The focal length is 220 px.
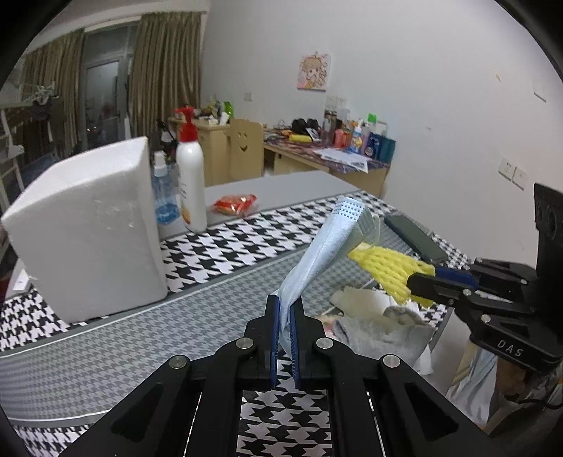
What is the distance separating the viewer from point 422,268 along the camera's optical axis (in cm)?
14.9

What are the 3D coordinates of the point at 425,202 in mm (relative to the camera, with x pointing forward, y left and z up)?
(990, -782, 232)

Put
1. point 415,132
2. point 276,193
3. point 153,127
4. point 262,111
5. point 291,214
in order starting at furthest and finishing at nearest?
point 153,127, point 262,111, point 415,132, point 276,193, point 291,214

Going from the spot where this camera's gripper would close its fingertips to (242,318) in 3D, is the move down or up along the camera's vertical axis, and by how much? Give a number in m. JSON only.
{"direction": "down", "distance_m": 0.046}

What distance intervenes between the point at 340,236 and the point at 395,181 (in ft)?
3.987

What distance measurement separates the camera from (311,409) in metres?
0.151

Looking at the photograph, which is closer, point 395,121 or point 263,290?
point 263,290

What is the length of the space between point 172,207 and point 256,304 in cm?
24.1

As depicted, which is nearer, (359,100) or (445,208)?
(445,208)

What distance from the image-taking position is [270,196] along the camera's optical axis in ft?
1.570

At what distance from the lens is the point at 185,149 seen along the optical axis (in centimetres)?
26.4

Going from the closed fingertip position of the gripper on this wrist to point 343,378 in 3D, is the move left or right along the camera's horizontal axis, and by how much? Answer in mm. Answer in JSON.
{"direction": "right", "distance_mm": 21}

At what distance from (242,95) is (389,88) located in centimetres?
165.8

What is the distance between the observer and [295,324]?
9.5 centimetres

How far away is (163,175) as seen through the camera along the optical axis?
311 mm

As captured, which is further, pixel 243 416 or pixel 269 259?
pixel 269 259

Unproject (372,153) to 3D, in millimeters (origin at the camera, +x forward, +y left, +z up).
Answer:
(1063, -499, 513)

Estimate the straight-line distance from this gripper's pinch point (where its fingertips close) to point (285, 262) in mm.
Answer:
179

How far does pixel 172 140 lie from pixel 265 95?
60.31 inches

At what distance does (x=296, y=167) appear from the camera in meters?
0.920

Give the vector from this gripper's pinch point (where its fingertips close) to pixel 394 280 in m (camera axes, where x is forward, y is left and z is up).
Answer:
(0.021, -0.086, 0.007)

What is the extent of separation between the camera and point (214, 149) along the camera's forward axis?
64.24 inches

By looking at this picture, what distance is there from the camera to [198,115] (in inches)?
89.36

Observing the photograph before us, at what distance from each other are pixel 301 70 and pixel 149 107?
260.6cm

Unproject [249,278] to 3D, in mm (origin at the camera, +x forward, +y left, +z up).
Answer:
(275, 43, -44)

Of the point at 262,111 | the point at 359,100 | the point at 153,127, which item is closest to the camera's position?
the point at 359,100

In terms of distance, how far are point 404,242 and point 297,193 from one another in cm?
27.0
